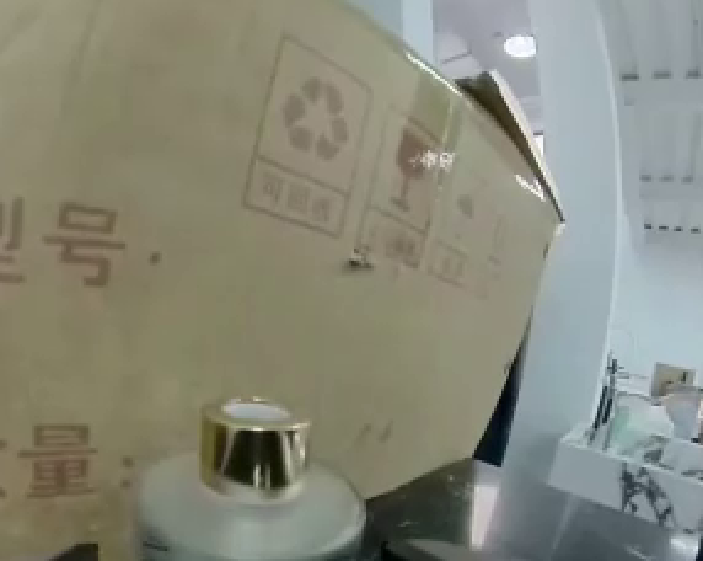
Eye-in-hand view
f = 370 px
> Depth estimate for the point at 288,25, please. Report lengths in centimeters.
Around 14 cm.
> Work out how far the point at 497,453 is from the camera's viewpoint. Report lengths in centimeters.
Somewhere near 126 cm.
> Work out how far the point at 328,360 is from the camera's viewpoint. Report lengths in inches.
Estimated at 7 in.
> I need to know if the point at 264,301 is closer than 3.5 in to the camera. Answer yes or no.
no
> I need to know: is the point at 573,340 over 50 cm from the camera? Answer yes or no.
yes
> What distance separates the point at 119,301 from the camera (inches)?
It's 4 in away.
